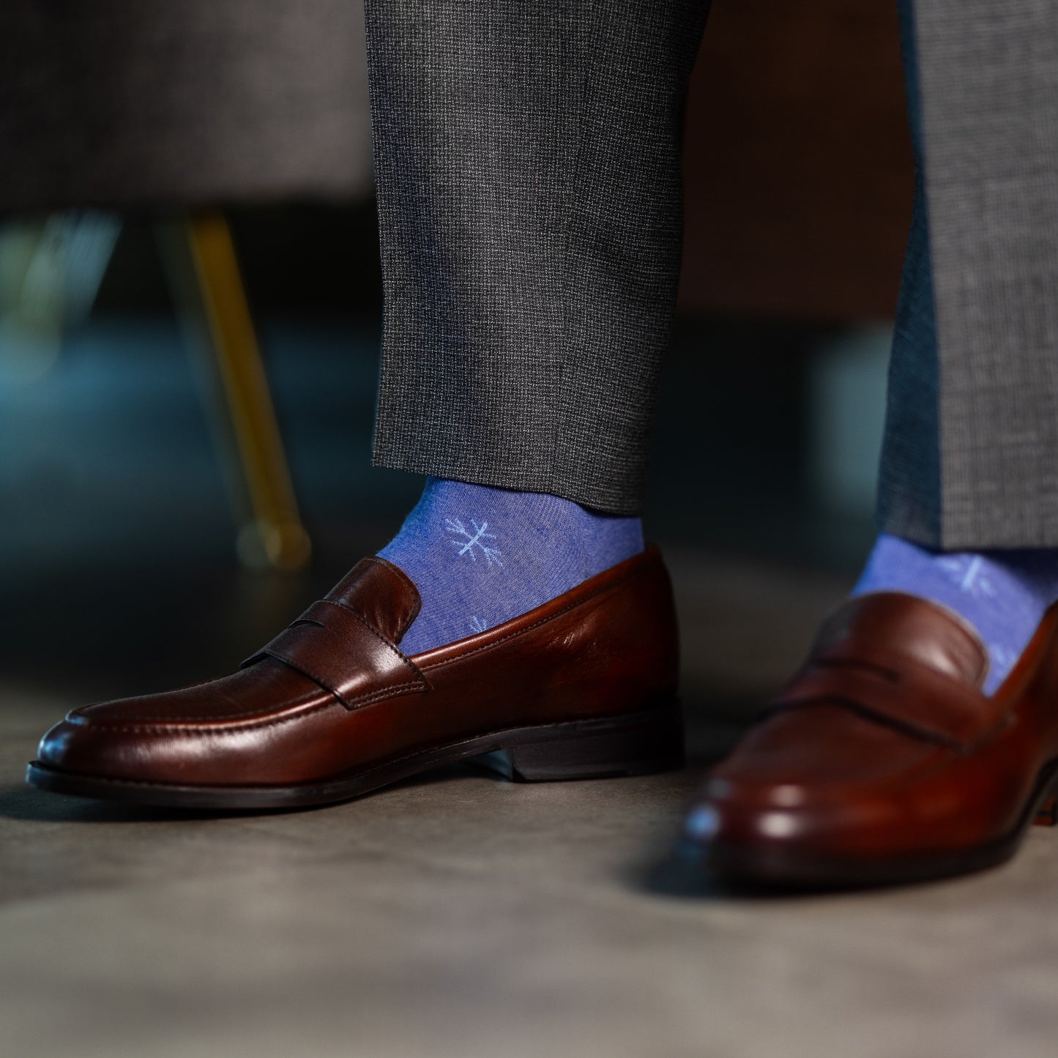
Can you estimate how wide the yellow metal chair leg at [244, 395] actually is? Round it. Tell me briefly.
0.03 metres wide.

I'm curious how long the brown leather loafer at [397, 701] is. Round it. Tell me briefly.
Somewhere around 0.26 metres.

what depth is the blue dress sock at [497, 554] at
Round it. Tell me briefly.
The blue dress sock at [497, 554] sits about 0.93 metres away.

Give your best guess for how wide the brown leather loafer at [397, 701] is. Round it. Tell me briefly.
0.09 metres, roughly.

